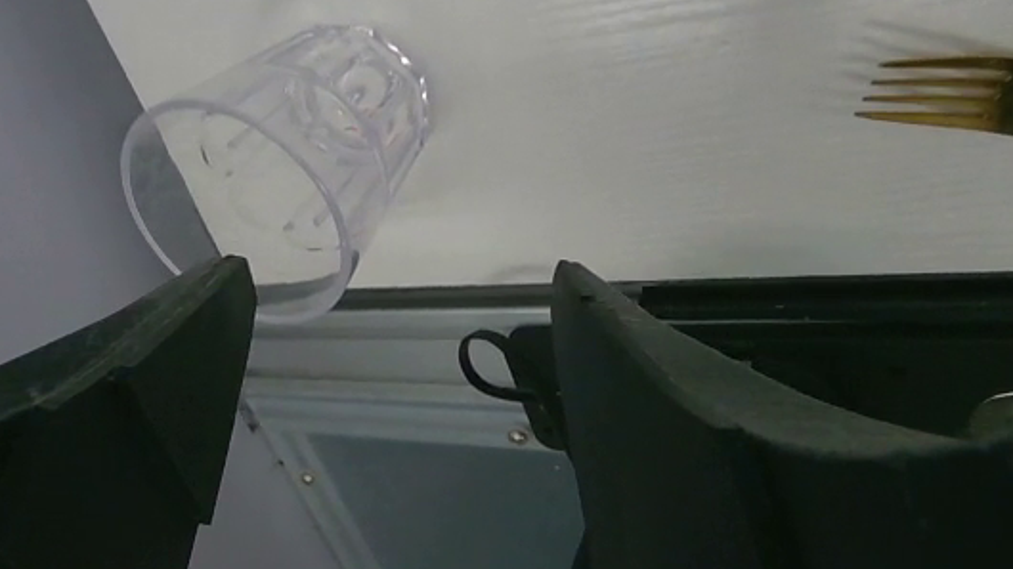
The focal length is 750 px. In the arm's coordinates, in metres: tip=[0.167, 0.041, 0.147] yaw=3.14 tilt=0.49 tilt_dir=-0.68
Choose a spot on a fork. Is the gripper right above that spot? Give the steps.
Fork: pixel (971, 94)
Where the gripper would land: (567, 31)
Error right in the picture ~ 0.118 m
Error up in the picture ~ 0.000 m
Picture right, in the arm's axes = (cos(yaw), sin(yaw)) = (cos(3.14), sin(3.14)) = (-1.000, 0.002)
Picture up, in the arm's axes = (-sin(yaw), cos(yaw)) = (-0.002, -1.000)
Move = error right * picture right + error up * picture up = 0.118 * (-1.000, 0.002) + 0.000 * (-0.002, -1.000) = (-0.118, 0.000) m
Target = tip + move = (0.167, 0.041) + (-0.118, 0.000) = (0.049, 0.041) m
Length of the move = sqrt((-0.118)**2 + 0.000**2) = 0.118 m
Lined up (within 0.02 m)? 0.118 >= 0.02, so no
